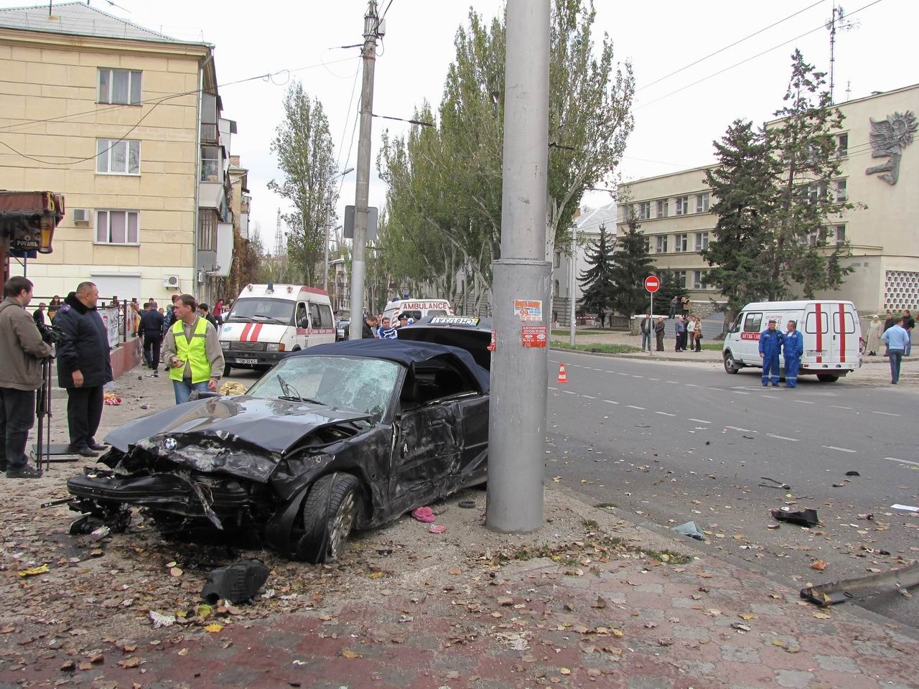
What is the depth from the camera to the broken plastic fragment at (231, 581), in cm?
433.6
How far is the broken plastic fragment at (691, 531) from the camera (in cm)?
640.6
